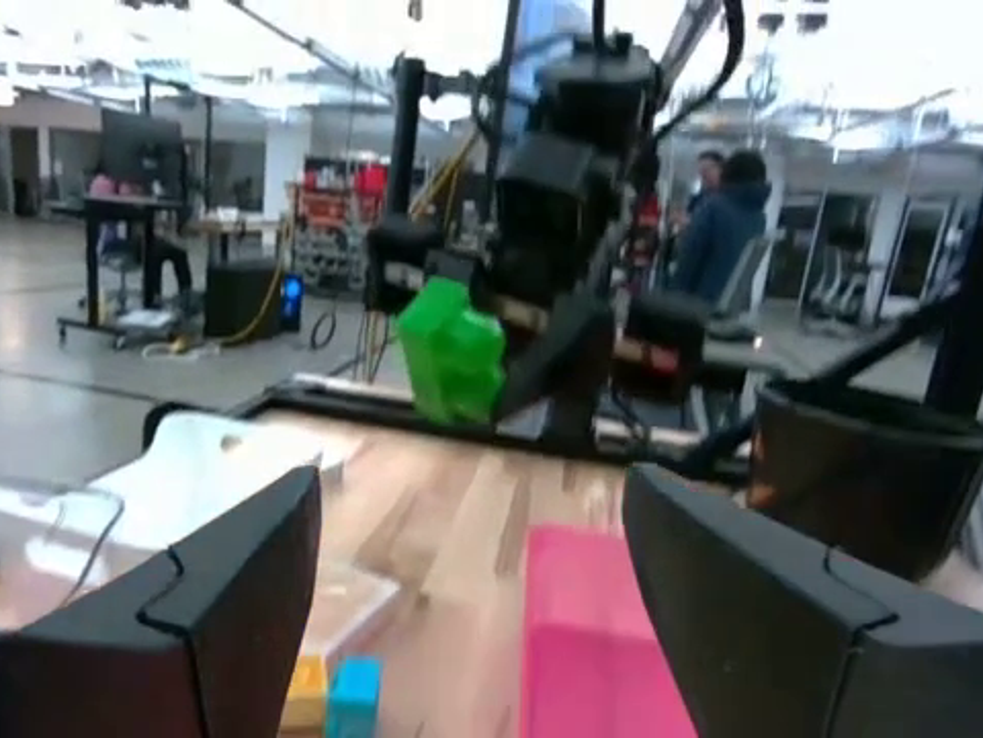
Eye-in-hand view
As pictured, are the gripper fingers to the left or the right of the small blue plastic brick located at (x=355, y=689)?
right
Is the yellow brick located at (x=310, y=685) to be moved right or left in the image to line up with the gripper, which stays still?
right
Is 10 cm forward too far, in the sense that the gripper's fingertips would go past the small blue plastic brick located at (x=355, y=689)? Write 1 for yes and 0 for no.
0
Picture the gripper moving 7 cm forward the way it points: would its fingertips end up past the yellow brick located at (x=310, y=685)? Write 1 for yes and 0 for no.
0
